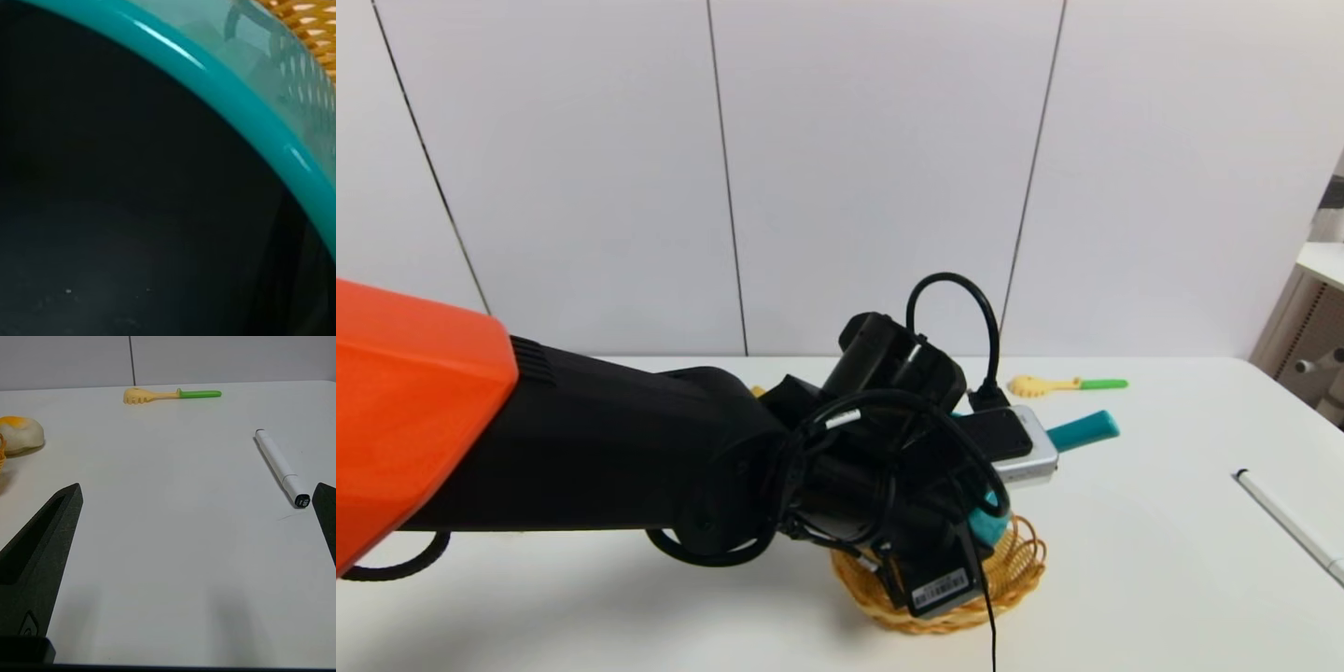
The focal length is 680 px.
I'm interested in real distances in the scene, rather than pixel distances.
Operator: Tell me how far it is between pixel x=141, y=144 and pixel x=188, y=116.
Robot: 0.009 meters.
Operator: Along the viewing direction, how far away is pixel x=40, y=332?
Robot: 0.120 meters.
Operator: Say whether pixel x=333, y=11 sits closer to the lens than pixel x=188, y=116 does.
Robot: Nope.
